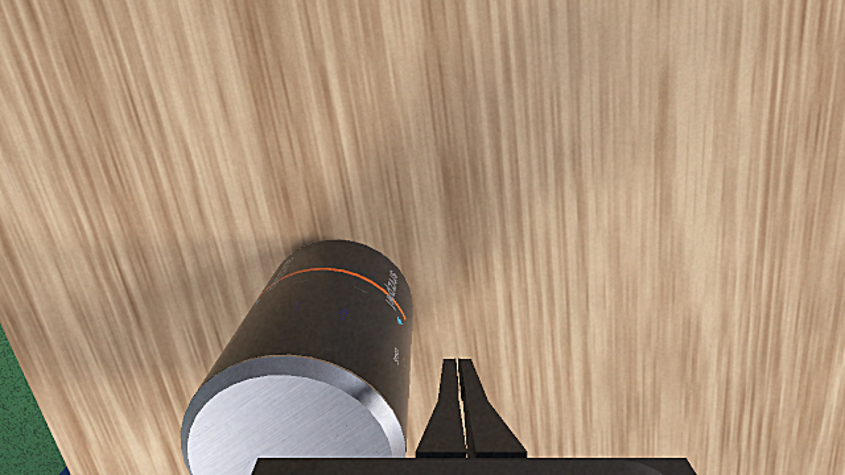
- Determine the vertical component, in the gripper camera image, of the point at [639, 215]'s offset from the gripper's pointing line. Reply in plain English.
- Viewed through the wrist-mounted camera, the point at [639, 215] is displaced vertically from the gripper's boresight by 1.7 cm up.
- Operator check: the can seen at [310, 367] left or right of TCP? Reply in plain English.
- To reach the can seen at [310, 367], the hand has to go left.
- What's the left-right, up-down, front-back correction to get the jaws on the point at [766, 437]? Reply in plain English.
- The hand-frame displacement from the fingertips to the point at [766, 437] is 18.4 cm right, 11.5 cm down and 9.8 cm forward.
- Do I correct left or right to get aligned with the point at [639, 215]? Reply in plain English.
- From the hand's current position, the point at [639, 215] is to the right.
